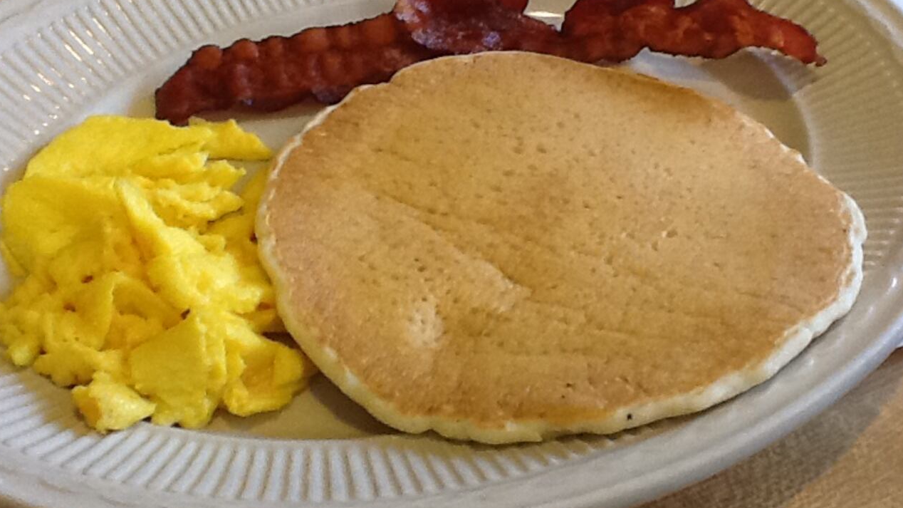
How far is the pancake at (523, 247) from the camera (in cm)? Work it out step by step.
Endpoints: (255, 236), (867, 236)
Real size ≈ 15.5 cm
Size in the image = 867 − 255 = 612 px
Focal length ≈ 1170 px
Depth = focal length × real size / size in the image = 1170 × 15.5 / 612 = 29.6 cm
